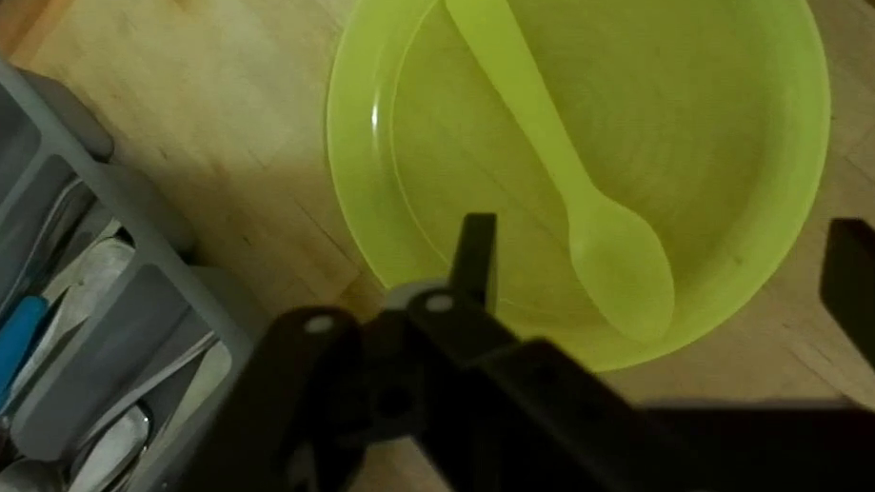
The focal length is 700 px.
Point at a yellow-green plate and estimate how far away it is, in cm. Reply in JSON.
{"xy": [704, 111], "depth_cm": 25.5}
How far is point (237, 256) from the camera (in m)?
0.313
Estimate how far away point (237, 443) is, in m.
0.086
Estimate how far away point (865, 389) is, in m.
0.240
